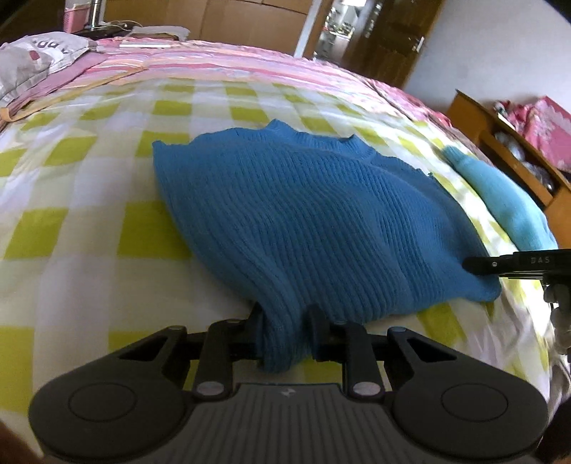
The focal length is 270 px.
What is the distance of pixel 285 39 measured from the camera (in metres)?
1.782

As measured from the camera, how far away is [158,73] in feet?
1.509

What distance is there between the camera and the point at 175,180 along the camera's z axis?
17.8 centimetres

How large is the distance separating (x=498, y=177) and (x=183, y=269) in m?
0.592

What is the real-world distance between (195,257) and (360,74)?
11.731 feet

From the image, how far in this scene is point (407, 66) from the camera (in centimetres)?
201.1

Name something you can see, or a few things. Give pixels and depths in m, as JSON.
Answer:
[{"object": "checked sheet", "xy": [71, 214], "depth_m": 0.164}, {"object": "blue sweater", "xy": [307, 214], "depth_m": 0.167}]

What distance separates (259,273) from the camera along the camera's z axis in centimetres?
13.8

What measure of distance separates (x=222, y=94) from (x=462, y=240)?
1.384 feet

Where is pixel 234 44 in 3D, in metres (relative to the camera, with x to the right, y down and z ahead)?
(-0.444, -1.674, 1.695)

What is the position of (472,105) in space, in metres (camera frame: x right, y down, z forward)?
(1.231, -0.945, 1.271)

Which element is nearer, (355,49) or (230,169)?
(230,169)

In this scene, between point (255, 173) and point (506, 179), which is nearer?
point (255, 173)

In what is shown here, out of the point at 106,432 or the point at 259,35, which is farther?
the point at 259,35

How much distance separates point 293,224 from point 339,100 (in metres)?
0.533

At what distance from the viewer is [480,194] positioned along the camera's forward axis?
1.455ft

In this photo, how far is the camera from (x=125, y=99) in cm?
30.4

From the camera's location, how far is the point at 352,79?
2.915 ft
